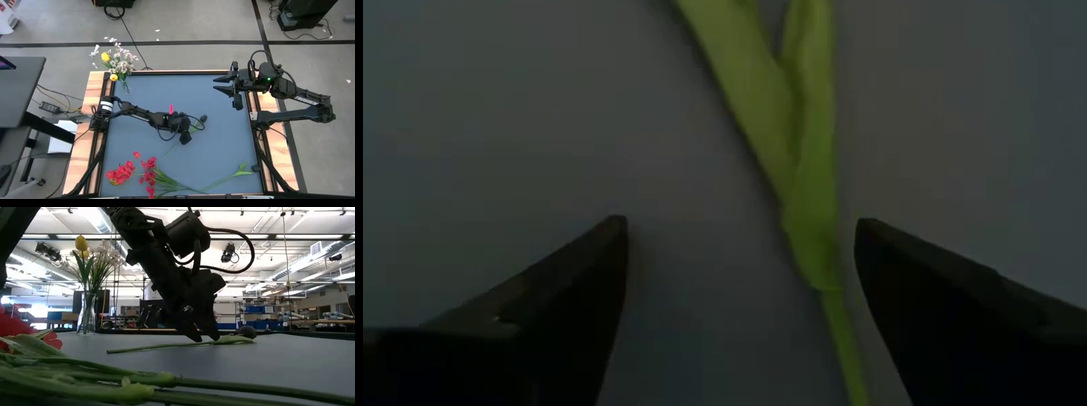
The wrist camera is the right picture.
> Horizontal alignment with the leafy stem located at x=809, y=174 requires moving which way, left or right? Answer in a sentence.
Compared with the jaws, the leafy stem located at x=809, y=174 is off to the right.
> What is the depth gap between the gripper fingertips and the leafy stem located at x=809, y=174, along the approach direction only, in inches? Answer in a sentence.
Along where the gripper points, the separation between its tips and the leafy stem located at x=809, y=174 is 0.3 in.
